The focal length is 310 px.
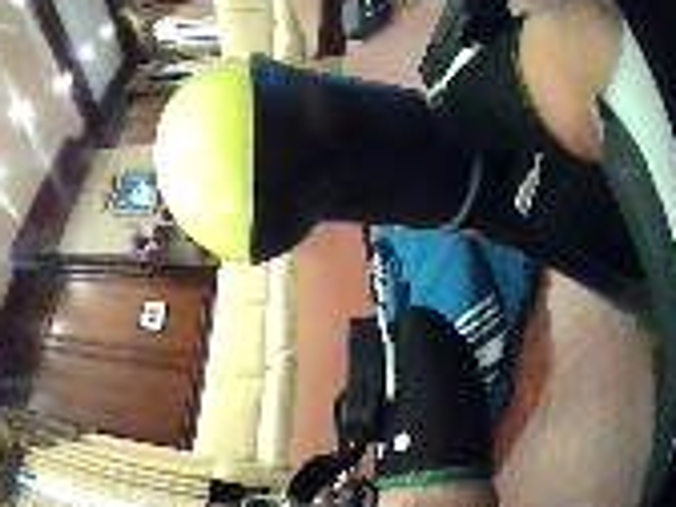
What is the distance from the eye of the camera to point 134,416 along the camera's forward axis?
8.604 feet

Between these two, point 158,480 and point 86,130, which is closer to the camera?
point 158,480

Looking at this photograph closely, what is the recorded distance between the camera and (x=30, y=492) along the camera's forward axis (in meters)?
1.632

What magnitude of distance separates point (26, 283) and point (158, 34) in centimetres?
586.1

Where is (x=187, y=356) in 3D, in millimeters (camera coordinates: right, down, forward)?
(-1609, 1178, 3140)

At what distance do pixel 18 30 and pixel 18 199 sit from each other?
2.756 meters

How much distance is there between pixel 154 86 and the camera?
5246mm

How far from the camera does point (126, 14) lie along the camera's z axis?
4785 mm

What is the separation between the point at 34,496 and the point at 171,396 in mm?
2166

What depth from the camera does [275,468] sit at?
3.970 feet

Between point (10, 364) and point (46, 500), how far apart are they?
1979 millimetres

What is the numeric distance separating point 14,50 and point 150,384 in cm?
521.1

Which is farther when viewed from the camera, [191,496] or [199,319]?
[199,319]

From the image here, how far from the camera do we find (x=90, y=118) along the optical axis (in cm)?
433.4

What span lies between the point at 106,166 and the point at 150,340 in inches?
124.87

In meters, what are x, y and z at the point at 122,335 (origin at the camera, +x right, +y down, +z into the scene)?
(-2.464, 1.000, 3.020)

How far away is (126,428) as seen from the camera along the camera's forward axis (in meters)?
2.520

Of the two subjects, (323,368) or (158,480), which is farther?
(158,480)

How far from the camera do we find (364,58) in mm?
572

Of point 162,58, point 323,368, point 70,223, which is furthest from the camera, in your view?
point 162,58

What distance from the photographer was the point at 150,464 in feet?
7.815

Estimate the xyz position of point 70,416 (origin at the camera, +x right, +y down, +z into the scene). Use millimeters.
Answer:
(-2837, 1950, 2334)

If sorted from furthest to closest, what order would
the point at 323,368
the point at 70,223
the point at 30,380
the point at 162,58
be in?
the point at 162,58 > the point at 70,223 > the point at 30,380 > the point at 323,368
